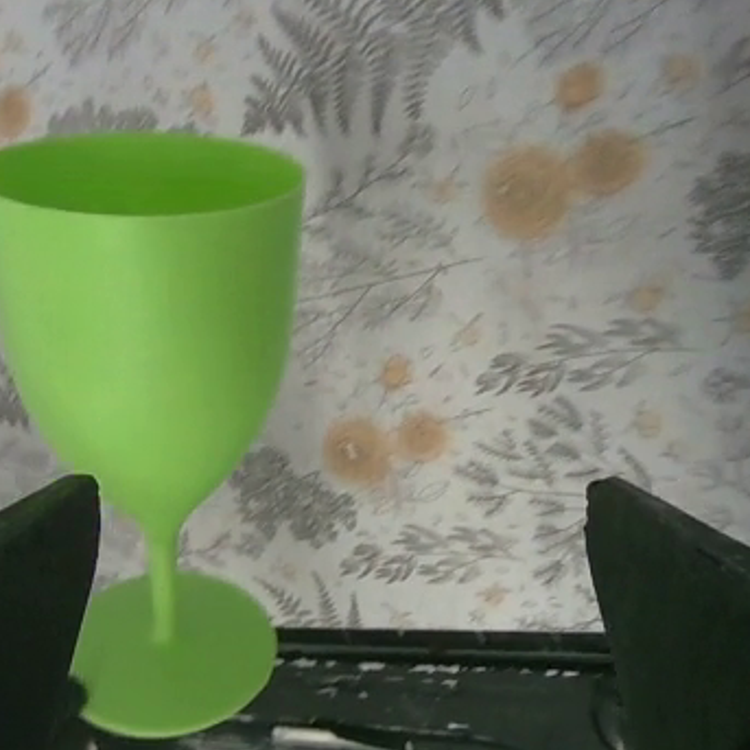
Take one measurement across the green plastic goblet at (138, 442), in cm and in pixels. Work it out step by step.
Actual span ≈ 18.5 cm
Endpoints: (138, 134), (138, 735)
Span in the image = 735 − 134 = 601 px
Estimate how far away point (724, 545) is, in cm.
10.7
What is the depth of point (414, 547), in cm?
49.4
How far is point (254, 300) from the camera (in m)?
0.21
